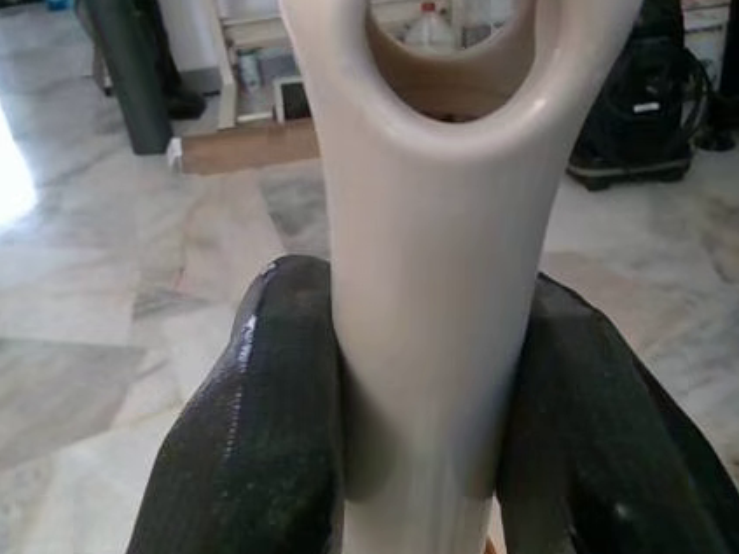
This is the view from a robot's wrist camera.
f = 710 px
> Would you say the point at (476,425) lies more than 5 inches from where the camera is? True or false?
false
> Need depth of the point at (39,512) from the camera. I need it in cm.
It's roughly 102.2 centimeters from the lens.
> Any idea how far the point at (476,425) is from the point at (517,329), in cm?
Close to 1.2 centimeters.
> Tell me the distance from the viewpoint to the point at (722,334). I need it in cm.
It's 115.0 centimeters away.
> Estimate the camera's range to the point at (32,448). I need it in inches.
Its depth is about 44.1 inches.
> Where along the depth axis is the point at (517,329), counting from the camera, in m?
The point at (517,329) sits about 0.075 meters away.
